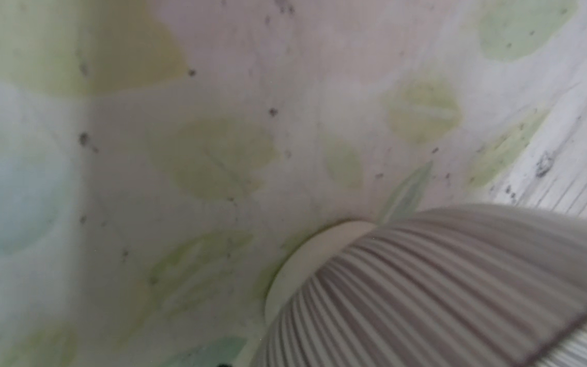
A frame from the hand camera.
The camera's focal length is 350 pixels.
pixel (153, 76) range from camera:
59 millimeters
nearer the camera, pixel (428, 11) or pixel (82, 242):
pixel (82, 242)
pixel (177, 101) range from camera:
63 millimeters
